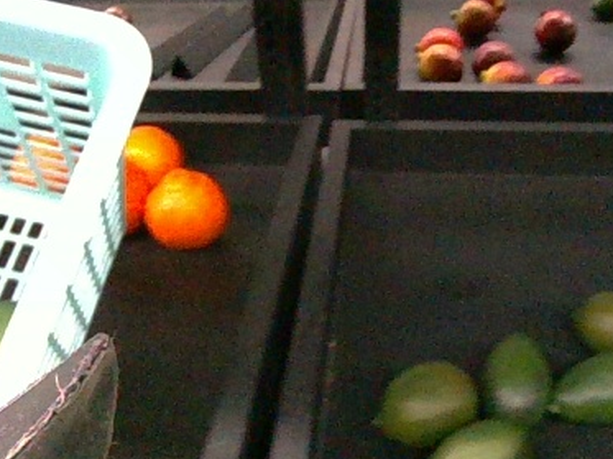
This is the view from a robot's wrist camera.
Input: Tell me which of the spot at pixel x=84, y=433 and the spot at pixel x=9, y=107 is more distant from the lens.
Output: Looks like the spot at pixel x=9, y=107.
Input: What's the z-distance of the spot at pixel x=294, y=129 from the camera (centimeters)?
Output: 82.7 centimeters, roughly.
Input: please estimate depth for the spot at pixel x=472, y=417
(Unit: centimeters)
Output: That's 51.9 centimeters.
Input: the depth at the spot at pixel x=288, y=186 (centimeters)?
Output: 66.3 centimeters or so.
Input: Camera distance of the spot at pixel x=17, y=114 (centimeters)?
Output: It's 40.6 centimeters away.
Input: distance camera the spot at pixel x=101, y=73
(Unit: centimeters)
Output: It's 35.7 centimeters away.
